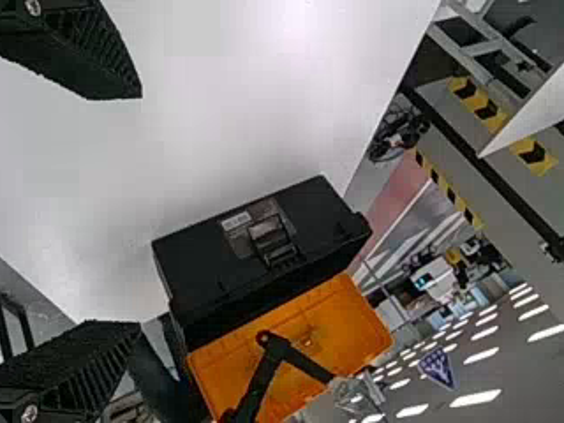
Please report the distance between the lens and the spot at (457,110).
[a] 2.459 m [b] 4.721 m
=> [a]
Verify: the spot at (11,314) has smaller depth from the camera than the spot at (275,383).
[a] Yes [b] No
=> [b]
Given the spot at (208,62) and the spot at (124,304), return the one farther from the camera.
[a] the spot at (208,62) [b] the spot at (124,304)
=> [b]
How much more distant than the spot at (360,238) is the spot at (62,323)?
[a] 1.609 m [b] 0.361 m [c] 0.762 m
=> [a]
